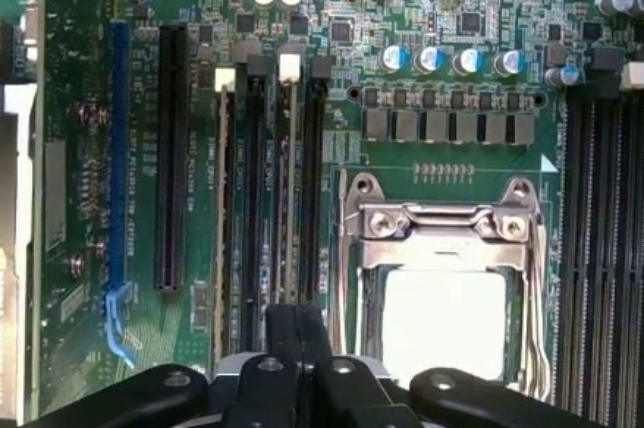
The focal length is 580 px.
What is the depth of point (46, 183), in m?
0.136
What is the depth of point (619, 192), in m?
0.205
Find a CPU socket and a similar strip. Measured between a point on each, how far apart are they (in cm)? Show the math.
CPU socket: at (443, 301), depth ≈ 19.9 cm
Similar strip: at (228, 211), depth ≈ 20.0 cm
Difference across the image ≈ 8.1 cm
Depth difference = 20.0 − 19.9 = 0.1 cm
Straight-line distance = √(difference across the image² + depth difference²) = √(8.1² + 0.1²) = 8.1 cm
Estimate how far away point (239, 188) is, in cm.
20.0
